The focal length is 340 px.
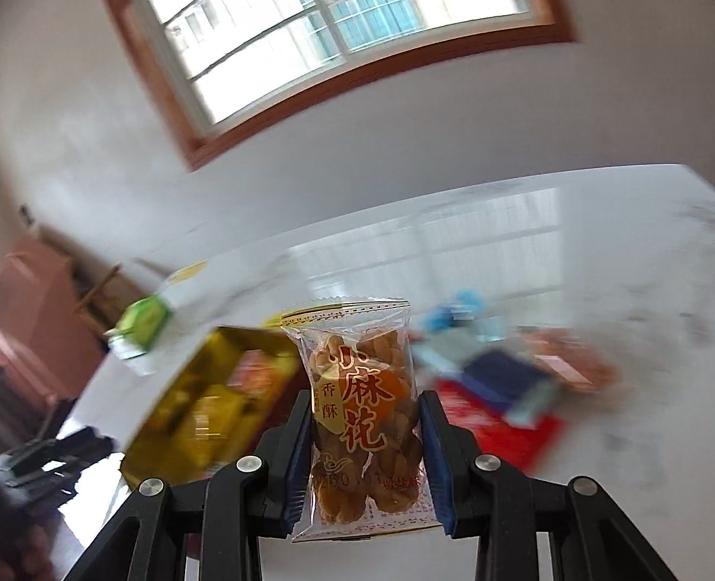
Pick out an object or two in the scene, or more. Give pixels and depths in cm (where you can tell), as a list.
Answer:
- clear twisted-dough snack bag (363,411)
- tray (172,407): 34.3 cm

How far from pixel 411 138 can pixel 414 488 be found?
1.13m

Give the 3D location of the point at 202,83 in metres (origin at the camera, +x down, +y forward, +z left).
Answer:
(-0.961, 1.202, 0.711)

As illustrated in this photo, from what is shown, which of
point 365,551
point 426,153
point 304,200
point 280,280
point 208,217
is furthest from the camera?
point 208,217

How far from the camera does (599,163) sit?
0.91 m

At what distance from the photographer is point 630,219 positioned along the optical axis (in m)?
0.32

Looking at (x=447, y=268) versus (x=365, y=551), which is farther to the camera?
(x=447, y=268)

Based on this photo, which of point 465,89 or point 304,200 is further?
point 304,200

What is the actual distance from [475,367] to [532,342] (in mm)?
52

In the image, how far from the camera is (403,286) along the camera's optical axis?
0.40 m

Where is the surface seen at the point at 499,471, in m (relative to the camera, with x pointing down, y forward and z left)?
(0.044, 0.067, -0.034)

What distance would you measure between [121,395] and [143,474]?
27.4 cm

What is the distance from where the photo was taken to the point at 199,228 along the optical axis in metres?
1.46

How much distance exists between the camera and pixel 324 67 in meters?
1.06

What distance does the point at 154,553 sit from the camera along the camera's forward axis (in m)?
0.04

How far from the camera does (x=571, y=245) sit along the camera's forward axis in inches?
13.20

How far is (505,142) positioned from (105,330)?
209.9cm

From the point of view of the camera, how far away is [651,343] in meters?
0.20
